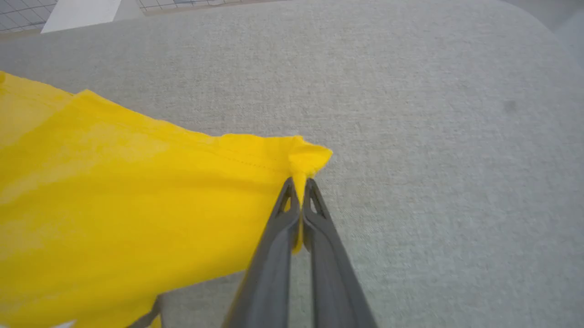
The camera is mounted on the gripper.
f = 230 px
what is distance of the garment seen at x=114, y=191 to the camera
Answer in cm.
=> Maybe 13.7 centimetres.
Which one is more distant from the lens: the spot at x=295, y=21 or the spot at x=229, y=190?
=> It would be the spot at x=295, y=21.
distance camera the spot at x=423, y=137
Answer in cm.
=> I'd estimate 16.0 centimetres.
Please tell me the depth of the spot at x=453, y=243 as seen from the camera. Answer in cm.
=> Close to 13.4 centimetres.
